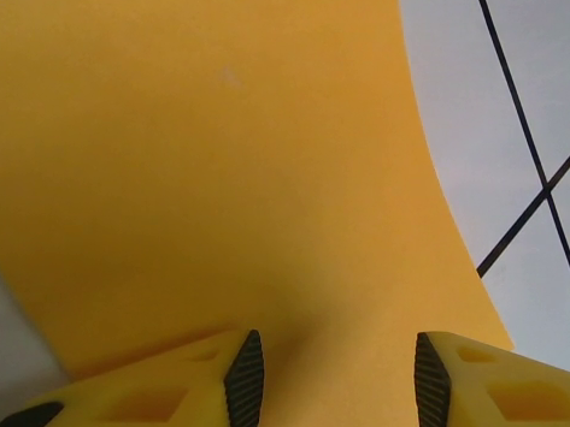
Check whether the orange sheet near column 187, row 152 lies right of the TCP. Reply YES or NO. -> NO
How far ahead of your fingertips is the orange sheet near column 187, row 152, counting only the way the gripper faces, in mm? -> 14 mm
